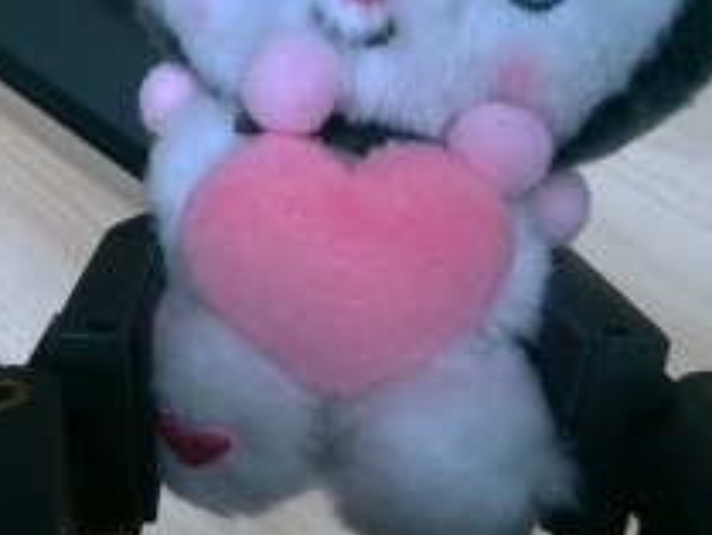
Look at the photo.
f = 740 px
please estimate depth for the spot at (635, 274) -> 12.1 in
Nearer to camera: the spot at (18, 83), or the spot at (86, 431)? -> The spot at (86, 431)
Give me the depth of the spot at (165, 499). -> 11.7 in
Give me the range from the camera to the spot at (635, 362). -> 2.9 in
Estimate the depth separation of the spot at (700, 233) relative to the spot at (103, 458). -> 9.4 in
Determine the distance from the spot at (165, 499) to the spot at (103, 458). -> 9.7 in
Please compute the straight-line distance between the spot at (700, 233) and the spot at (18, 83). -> 11.1 in
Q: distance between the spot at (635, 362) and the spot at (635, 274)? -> 9.8 in
